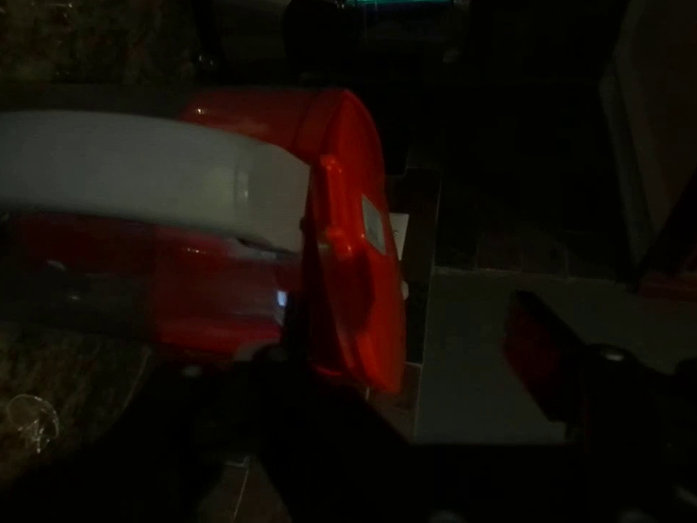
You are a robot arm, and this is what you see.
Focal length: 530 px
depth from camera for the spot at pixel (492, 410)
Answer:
0.517 m
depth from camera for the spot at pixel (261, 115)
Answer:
0.209 m
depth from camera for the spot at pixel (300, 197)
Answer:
0.191 m
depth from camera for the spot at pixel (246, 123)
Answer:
0.206 m
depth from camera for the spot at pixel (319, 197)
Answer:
0.196 m
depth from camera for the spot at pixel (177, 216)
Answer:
0.159 m
